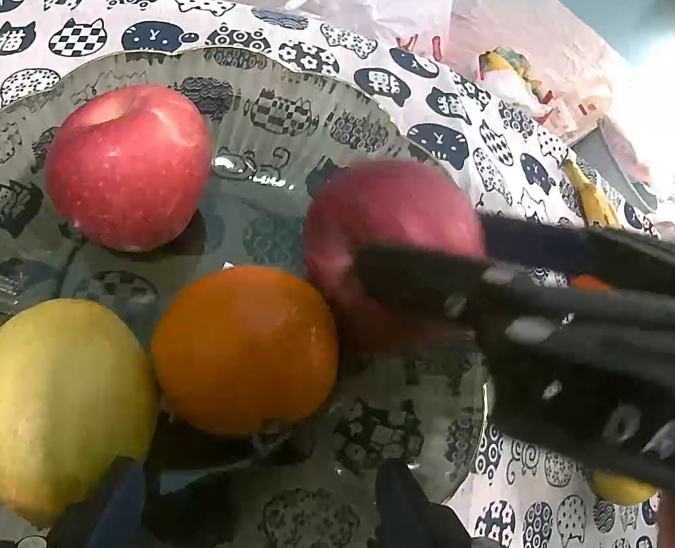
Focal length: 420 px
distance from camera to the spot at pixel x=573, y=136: 0.780 metres
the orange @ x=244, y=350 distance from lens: 0.118 metres
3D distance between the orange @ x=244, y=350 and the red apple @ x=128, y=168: 0.080 metres
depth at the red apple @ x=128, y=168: 0.135 metres
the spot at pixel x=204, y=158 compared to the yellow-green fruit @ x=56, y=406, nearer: The yellow-green fruit @ x=56, y=406
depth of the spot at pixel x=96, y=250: 0.175 metres
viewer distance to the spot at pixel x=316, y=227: 0.141 metres
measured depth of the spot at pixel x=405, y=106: 0.265 metres
